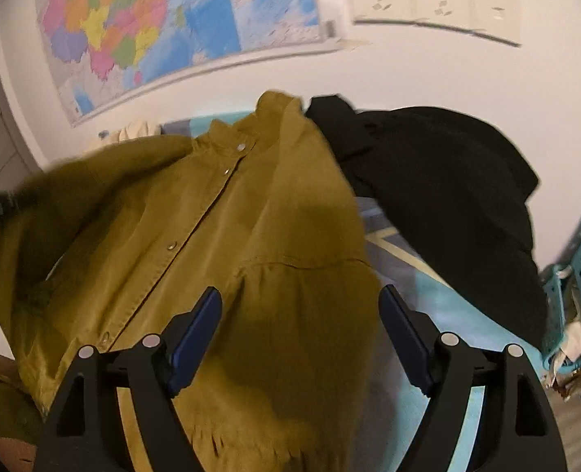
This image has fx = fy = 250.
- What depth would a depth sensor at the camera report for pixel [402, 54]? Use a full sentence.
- The distance between the lens and pixel [402, 54] is 10.9 in.
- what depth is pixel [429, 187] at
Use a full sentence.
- In camera coordinates, pixel [429, 187] has a depth of 9.6 in.
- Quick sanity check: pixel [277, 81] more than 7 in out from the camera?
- Yes.
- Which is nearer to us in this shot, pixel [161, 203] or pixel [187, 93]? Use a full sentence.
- Weighing pixel [161, 203] against pixel [187, 93] for camera distance, the nearer is pixel [161, 203].
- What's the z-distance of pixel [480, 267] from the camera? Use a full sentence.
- The picture puts pixel [480, 267] at a depth of 6.9 in.
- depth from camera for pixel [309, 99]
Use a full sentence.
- Pixel [309, 99] sits 15.3 in from the camera.
